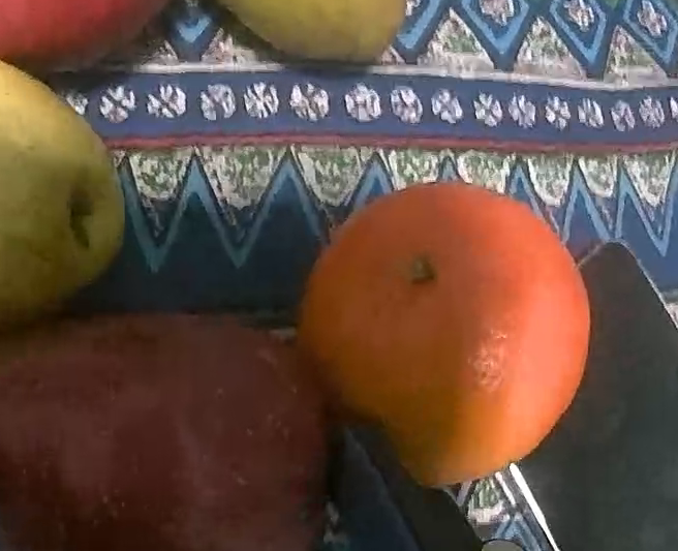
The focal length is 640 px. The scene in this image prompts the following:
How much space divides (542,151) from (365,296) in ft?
0.353

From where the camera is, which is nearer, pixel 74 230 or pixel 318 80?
pixel 74 230

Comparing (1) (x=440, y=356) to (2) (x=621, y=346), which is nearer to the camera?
(1) (x=440, y=356)

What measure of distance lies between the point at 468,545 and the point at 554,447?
91 mm

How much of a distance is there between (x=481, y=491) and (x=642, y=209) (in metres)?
0.109

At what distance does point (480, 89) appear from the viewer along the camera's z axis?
20.2cm

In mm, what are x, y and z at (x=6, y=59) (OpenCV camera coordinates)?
(-75, -52, 128)

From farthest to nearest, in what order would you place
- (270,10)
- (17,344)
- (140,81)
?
(140,81) → (270,10) → (17,344)

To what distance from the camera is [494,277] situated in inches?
4.81

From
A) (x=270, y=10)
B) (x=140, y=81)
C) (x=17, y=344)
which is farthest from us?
(x=140, y=81)

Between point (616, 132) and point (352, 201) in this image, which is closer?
point (352, 201)

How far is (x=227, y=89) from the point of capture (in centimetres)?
18.0

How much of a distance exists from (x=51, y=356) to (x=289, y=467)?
1.78 inches

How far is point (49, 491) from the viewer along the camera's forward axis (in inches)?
3.56

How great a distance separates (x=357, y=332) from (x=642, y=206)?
13.5 cm

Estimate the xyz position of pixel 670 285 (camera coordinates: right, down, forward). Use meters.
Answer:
(0.115, 0.004, 0.196)

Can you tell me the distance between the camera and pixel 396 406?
11.9cm

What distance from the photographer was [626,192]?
20.3 cm

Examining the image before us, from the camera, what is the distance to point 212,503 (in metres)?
0.094

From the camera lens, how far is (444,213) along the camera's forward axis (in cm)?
13.2

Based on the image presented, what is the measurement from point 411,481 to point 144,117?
0.127 metres

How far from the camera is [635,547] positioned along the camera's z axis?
16.3cm

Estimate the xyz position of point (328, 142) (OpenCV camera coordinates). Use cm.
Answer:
(-0.2, -3.9, 18.5)
